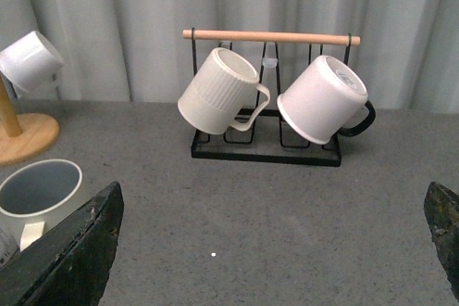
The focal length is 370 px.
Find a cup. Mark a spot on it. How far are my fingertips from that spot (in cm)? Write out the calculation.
Where the fingertips would meet: pixel (265, 192), depth ≈ 10.0 cm
Cup: pixel (227, 81), depth ≈ 47.2 cm
Ahead = object depth − fingertip depth = 47.2 − 10.0 = 37.2 cm
Right of the fingertips ≈ -2.0 cm
Down from the fingertips ≈ -5.8 cm
Total distance = √(ahead² + right² + down²) = √(37.2² + (-2.0)² + (-5.8)²) = 37.7 cm
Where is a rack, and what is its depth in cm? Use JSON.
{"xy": [253, 146], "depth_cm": 58.3}
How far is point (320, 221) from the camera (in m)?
0.46
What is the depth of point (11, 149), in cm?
56.6
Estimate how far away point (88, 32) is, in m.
0.63
